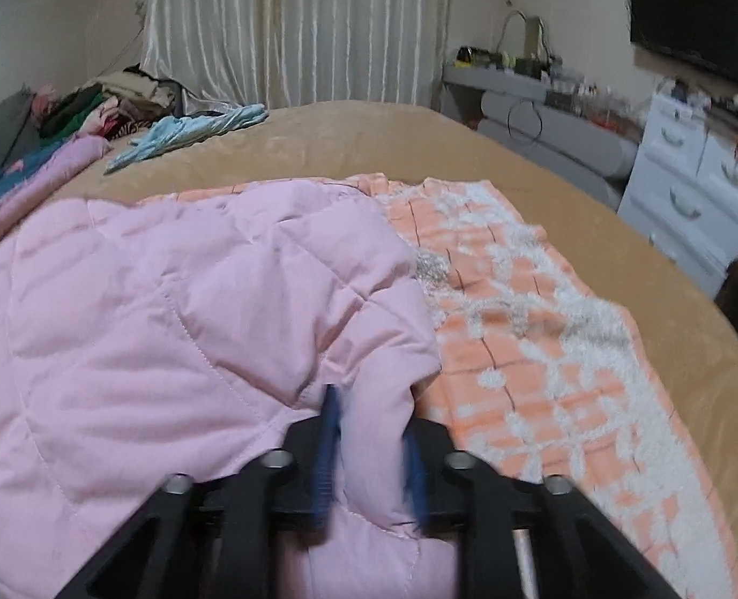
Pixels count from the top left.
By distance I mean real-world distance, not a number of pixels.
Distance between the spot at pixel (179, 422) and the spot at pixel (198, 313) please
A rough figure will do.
5 centimetres
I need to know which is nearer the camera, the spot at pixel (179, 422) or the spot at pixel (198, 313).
The spot at pixel (179, 422)
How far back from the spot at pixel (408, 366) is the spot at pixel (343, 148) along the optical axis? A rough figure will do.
47 centimetres
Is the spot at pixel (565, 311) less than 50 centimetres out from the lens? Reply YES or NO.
YES
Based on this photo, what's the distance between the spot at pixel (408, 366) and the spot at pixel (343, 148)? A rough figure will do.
57 centimetres
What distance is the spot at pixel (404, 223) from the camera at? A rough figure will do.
33 centimetres
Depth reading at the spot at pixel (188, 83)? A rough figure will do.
176 centimetres
